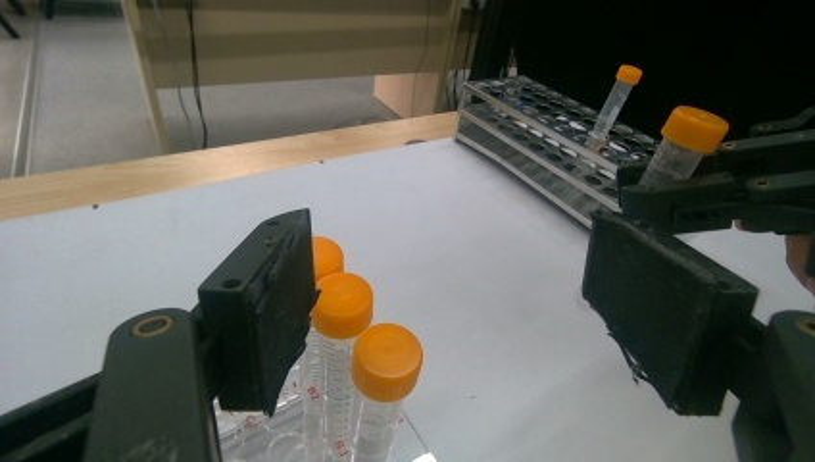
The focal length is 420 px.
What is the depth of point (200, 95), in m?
2.106
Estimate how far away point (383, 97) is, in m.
2.376
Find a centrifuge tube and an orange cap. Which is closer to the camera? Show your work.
Centrifuge tube: pixel (694, 129), depth ≈ 16.2 cm
Orange cap: pixel (385, 360), depth ≈ 12.0 cm
Comparison: 12.0 < 16.2
Closer to the camera: orange cap
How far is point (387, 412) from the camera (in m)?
0.131
